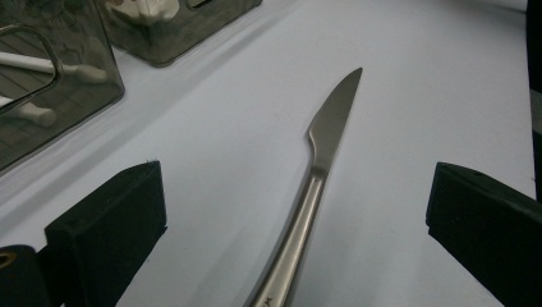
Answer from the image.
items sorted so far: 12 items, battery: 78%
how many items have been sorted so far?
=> 12 items
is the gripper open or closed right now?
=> the gripper is open.
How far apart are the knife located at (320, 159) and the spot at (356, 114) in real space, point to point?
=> 6 centimeters
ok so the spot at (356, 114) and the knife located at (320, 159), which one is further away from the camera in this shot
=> the spot at (356, 114)
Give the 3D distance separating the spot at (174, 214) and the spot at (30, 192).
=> 7 centimeters
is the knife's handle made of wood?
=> no, it's metal
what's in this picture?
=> a silver metal knife lies on a white surface between two dark gripper fingers, with smoky see-through containers at the upper left.
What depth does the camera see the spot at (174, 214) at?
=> 14 centimeters
